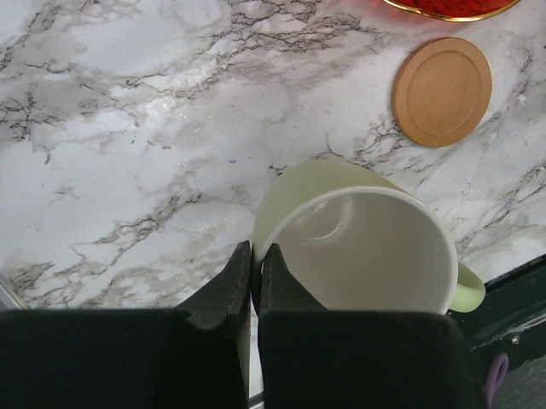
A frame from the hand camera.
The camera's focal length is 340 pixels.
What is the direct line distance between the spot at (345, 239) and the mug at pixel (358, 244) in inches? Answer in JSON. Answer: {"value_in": 0.4}
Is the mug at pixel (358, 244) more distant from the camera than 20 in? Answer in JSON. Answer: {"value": false}
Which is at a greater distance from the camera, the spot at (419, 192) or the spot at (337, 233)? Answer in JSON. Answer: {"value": "spot at (419, 192)"}
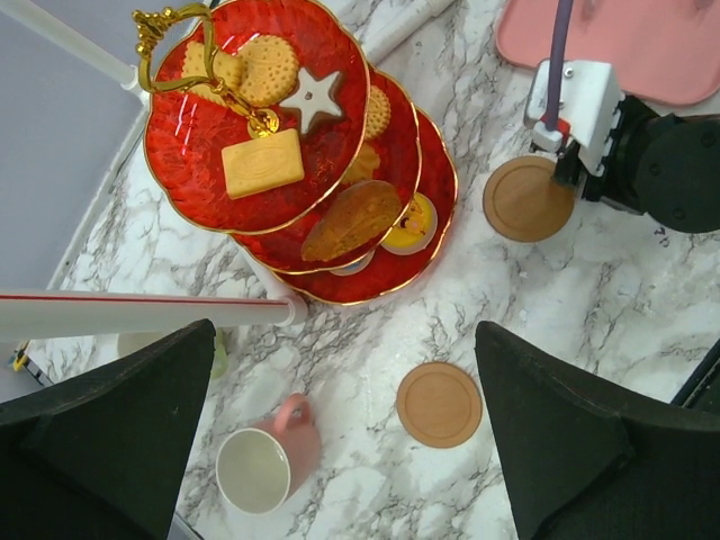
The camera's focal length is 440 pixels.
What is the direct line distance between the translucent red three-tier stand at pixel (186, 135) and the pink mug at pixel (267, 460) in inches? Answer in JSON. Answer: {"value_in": 14.1}
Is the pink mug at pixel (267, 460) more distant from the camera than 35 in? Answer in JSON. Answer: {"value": false}
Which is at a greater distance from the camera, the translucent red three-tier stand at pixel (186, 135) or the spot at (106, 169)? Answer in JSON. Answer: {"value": "spot at (106, 169)"}
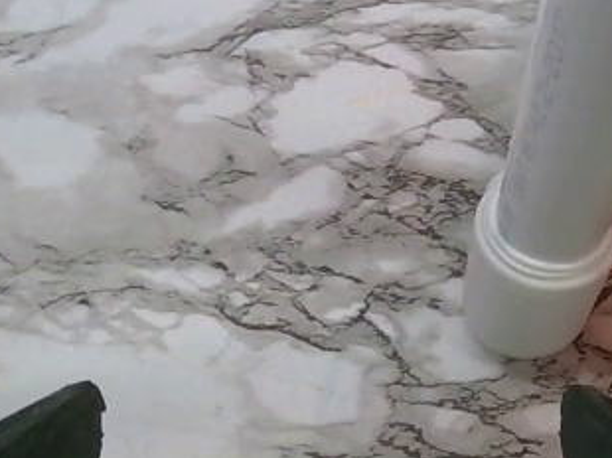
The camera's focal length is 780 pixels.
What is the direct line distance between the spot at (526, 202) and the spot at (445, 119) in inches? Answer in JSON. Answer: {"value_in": 4.3}
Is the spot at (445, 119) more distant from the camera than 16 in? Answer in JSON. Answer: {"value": false}
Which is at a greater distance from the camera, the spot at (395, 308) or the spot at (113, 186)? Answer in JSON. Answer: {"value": "spot at (113, 186)"}
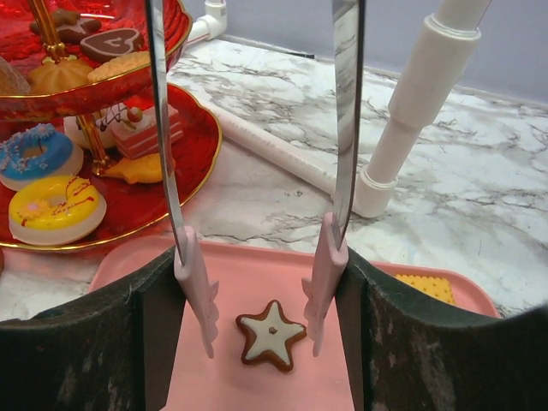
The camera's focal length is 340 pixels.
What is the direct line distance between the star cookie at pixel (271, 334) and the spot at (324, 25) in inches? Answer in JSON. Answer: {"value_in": 18.5}
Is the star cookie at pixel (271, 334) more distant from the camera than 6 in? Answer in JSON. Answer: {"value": true}
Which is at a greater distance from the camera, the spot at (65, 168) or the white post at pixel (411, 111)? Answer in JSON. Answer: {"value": "spot at (65, 168)"}
